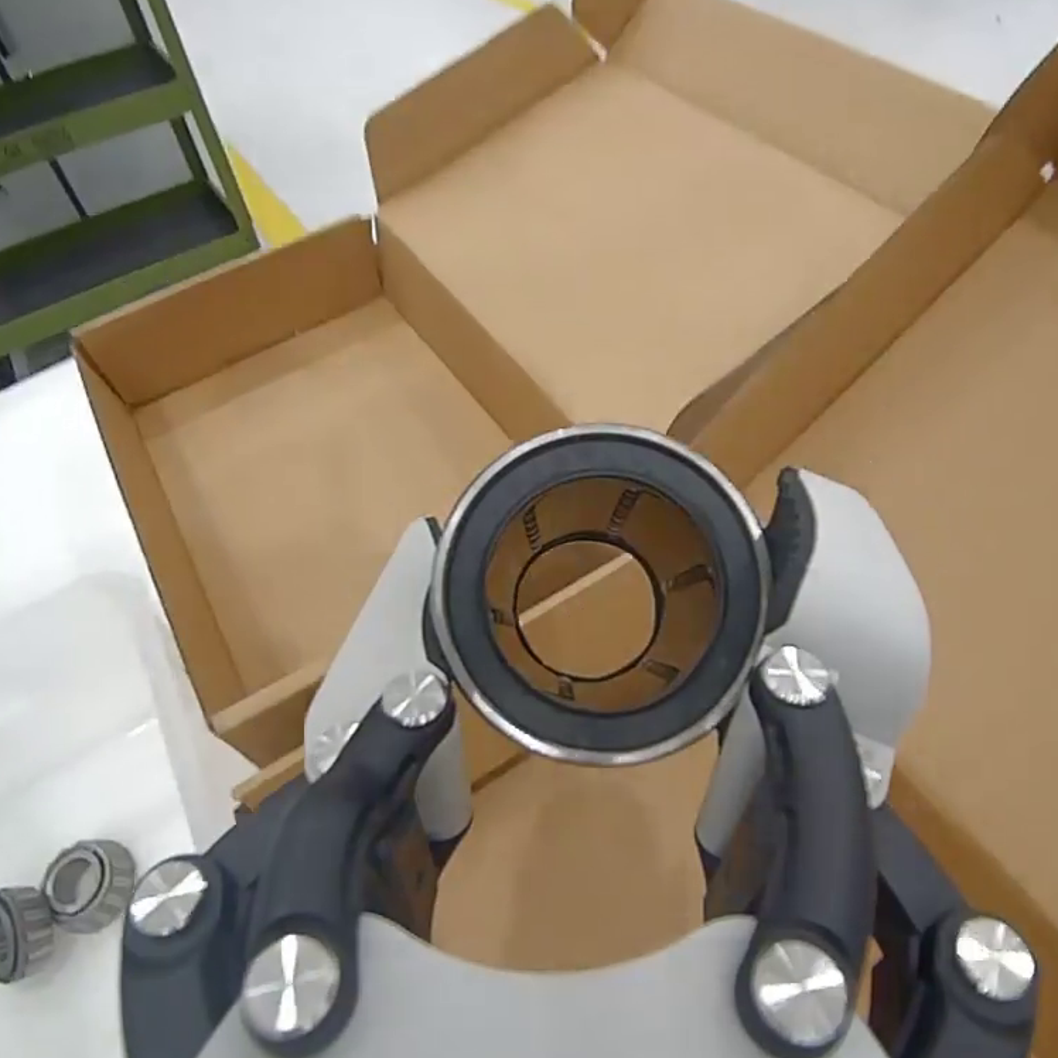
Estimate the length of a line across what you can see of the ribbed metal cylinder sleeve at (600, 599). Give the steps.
Physical size ≈ 5.1 cm
Opposite edges: (572, 761), (631, 427)
Size in pixels = √((631 − 572)² + (761 − 427)²) = 339 px
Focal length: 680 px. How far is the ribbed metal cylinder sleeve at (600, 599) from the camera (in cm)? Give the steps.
Distance from the camera = focal length × physical size / size in pixels = 680 × 5.1 / 339 = 10.2 cm
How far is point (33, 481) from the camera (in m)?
0.44
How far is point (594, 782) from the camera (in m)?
0.30
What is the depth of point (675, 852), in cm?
28.5
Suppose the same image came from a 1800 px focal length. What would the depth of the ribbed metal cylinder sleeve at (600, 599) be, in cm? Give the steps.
Distance from the camera = focal length × physical size / size in pixels = 1800 × 5.1 / 339 = 27.1 cm
